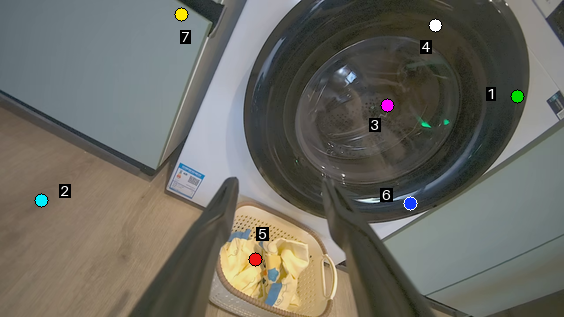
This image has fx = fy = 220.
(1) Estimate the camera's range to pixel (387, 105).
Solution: 41.6 centimeters
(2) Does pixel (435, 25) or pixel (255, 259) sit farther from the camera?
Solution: Pixel (255, 259)
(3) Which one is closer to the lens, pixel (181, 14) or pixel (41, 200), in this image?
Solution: Pixel (181, 14)
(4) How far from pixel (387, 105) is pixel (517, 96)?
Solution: 20.0 centimeters
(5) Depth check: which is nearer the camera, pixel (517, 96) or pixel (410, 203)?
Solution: Pixel (517, 96)
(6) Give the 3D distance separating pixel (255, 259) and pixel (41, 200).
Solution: 50.8 centimeters
